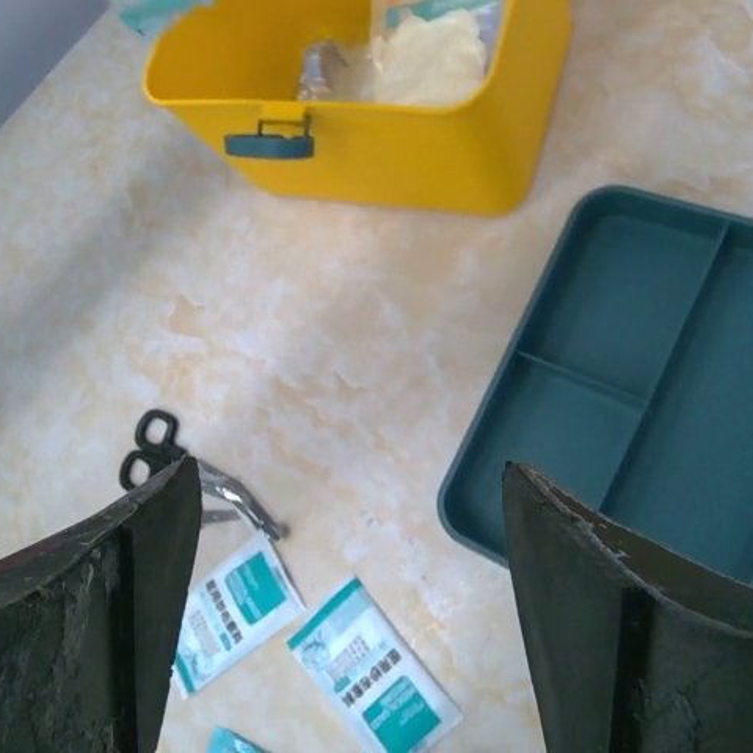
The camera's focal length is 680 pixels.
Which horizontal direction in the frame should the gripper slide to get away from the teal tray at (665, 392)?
Left.
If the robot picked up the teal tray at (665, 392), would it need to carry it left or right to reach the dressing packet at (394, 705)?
Left.
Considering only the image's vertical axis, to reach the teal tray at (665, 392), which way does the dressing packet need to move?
Up.
